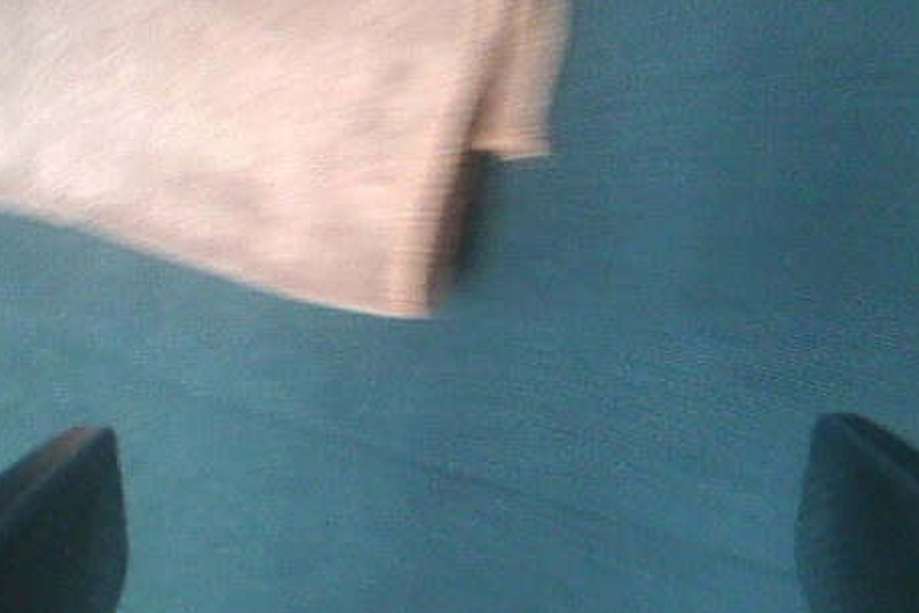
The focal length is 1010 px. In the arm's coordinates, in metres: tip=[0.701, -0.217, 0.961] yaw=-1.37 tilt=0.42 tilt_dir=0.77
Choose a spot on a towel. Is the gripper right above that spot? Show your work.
Towel: pixel (232, 39)
Going straight down, the gripper lands at: (584, 333)
Gap right in the picture ≈ -0.107 m
Gap up in the picture ≈ 0.088 m
Picture right, in the arm's axes = (cos(yaw), sin(yaw)) = (cos(-1.37), sin(-1.37)) = (0.199, -0.980)
Picture up, in the arm's axes = (-sin(yaw), cos(yaw)) = (0.980, 0.199)
Move = gap right × picture right + gap up × picture up = -0.107 × (0.199, -0.980) + 0.088 × (0.980, 0.199) = (0.065, 0.122) m
Goal = tip + move = (0.701, -0.217) + (0.065, 0.122) = (0.766, -0.095) m
Distance to move = √(0.065² + 0.122²) = 0.138 m
Lined up (within 0.02 m)? 0.138 ≥ 0.02, so no
